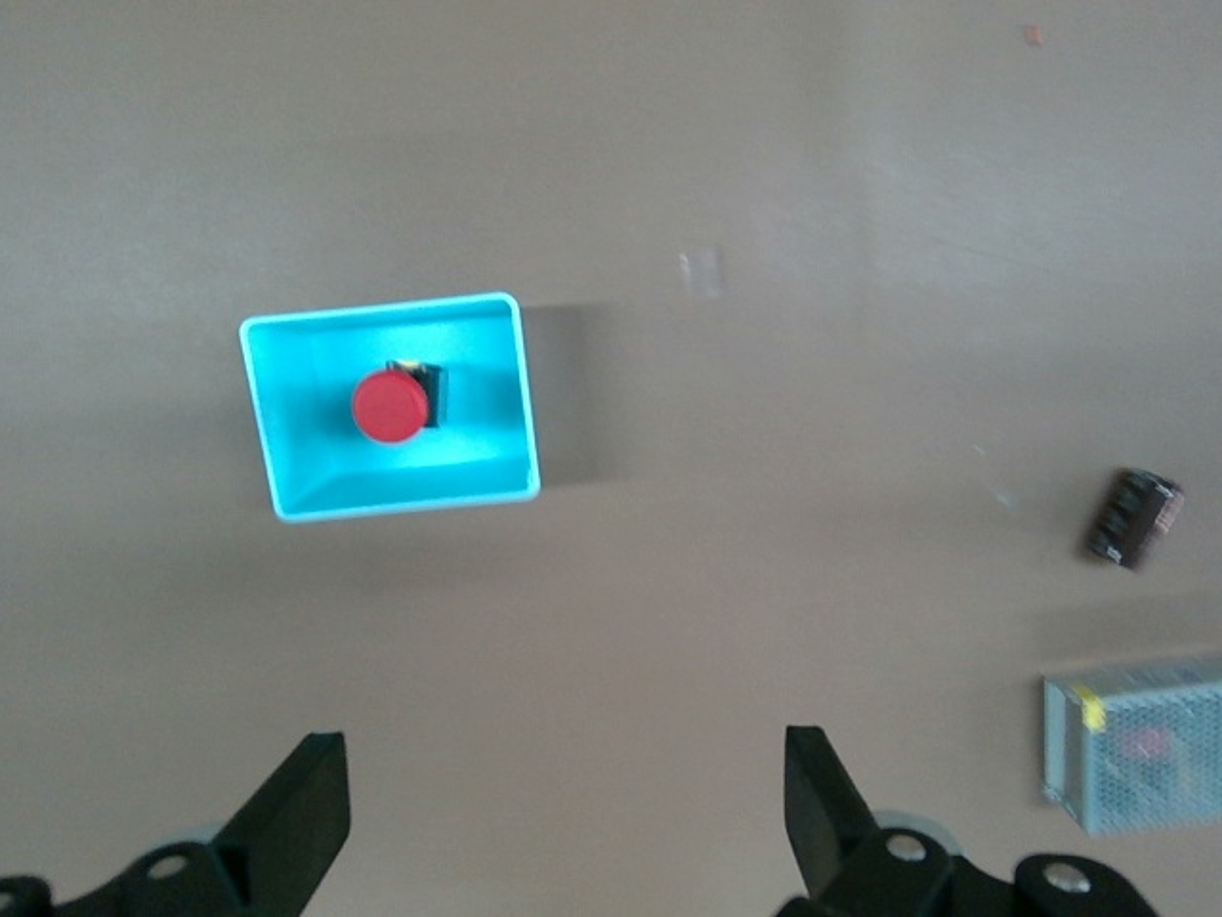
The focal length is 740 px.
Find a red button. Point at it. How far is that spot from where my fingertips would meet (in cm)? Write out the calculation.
Where the fingertips would meet: pixel (570, 746), depth ≈ 16.4 cm
Red button: pixel (388, 402), depth ≈ 37.6 cm
Forward = object depth − fingertip depth = 37.6 − 16.4 = 21.2 cm
Right of the fingertips ≈ -10.6 cm
Down from the fingertips ≈ -9.5 cm
Straight-line distance = √(forward² + right² + down²) = √(21.2² + (-10.6)² + (-9.5)²) = 25.5 cm
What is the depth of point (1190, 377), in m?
0.465
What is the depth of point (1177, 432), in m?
0.472
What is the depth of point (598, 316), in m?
0.447
